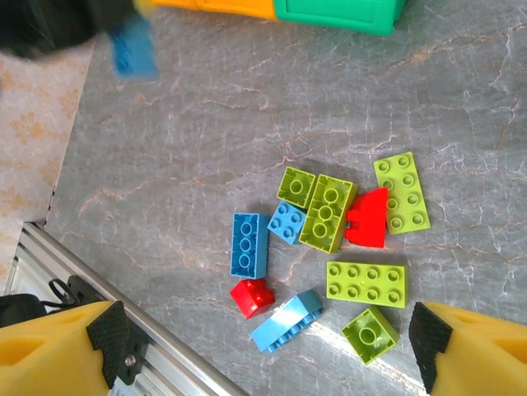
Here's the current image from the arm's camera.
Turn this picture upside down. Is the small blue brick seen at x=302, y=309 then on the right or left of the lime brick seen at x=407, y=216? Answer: Right
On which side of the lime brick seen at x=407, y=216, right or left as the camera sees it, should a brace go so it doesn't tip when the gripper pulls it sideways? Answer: Left
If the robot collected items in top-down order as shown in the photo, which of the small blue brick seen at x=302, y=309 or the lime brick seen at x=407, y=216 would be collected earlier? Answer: The lime brick
